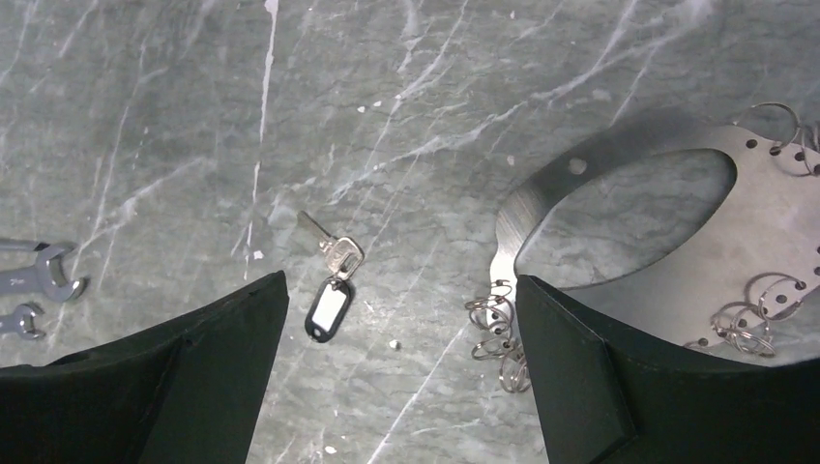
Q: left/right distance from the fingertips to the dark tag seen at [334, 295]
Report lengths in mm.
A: 48 millimeters to the left.
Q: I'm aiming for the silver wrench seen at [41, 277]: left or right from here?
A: Left.
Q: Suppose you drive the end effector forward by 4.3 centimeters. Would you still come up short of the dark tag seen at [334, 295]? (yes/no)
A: Yes.
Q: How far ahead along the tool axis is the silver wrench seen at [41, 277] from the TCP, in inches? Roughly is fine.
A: 4 inches.
